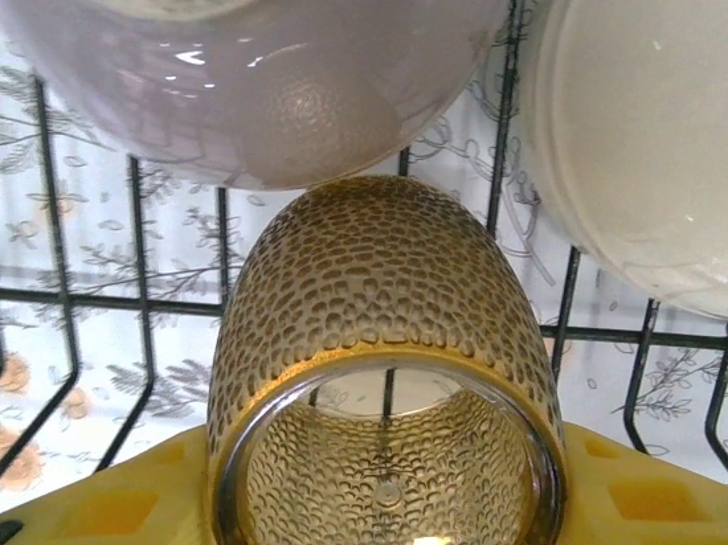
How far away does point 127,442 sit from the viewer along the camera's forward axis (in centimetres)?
20.0

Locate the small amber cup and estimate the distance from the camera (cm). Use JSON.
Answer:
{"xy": [384, 328], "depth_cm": 7.1}

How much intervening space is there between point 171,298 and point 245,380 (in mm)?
122

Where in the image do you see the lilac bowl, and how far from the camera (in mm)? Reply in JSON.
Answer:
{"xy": [240, 64], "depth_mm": 74}

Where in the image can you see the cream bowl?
(675, 130)

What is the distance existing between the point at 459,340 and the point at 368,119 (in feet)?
0.136

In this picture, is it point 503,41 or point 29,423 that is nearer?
point 503,41

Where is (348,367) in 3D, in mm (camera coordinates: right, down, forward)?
(-2, 13, 69)

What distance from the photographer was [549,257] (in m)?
0.171

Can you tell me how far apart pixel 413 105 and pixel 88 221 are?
0.438 feet

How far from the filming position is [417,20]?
81mm

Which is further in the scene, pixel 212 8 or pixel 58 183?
pixel 58 183

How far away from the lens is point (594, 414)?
186 mm

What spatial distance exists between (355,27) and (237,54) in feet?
0.059

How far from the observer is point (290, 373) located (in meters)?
0.068

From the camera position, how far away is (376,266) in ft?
0.265

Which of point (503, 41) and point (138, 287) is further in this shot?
point (138, 287)

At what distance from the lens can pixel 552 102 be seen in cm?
10.6

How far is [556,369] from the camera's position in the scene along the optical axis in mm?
180

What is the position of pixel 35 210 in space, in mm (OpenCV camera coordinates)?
(-112, -21, 176)
